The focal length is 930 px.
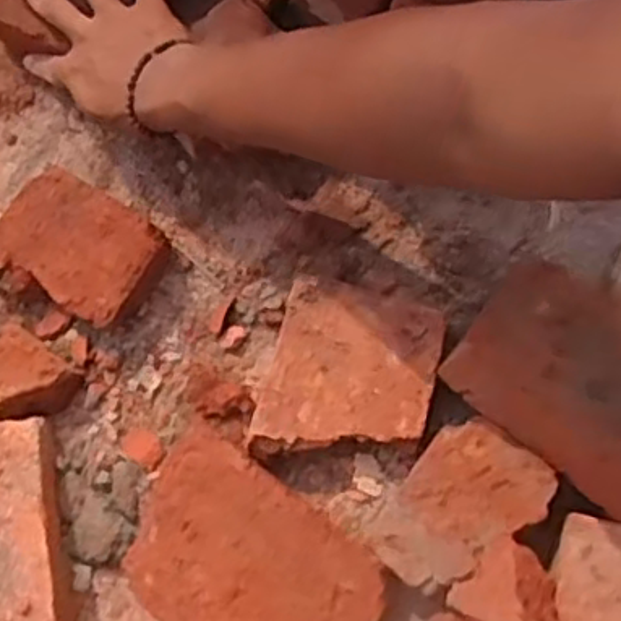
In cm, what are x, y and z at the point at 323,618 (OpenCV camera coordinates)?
(0.7, 17.2, 57.0)

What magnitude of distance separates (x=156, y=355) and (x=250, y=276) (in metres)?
0.08

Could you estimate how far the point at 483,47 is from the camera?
1.190ft

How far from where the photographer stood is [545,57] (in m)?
0.33

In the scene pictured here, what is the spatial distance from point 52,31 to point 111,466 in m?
0.30

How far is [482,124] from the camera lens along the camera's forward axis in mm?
374

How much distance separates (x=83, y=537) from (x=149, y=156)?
252 millimetres

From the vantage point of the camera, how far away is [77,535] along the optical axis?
1.992 feet

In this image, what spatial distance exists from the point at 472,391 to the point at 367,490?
0.331 ft

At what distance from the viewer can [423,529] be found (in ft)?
1.90

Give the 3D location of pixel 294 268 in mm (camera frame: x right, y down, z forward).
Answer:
(-11, -30, 629)

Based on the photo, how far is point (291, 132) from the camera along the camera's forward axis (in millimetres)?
473

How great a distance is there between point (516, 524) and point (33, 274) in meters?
0.34

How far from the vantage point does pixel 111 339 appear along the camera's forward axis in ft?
2.08

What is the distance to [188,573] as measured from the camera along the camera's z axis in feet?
1.85

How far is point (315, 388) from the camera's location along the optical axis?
59.2cm

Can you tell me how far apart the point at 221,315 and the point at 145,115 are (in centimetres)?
15.2

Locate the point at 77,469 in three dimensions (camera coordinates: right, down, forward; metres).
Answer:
(-0.150, 0.098, 0.619)
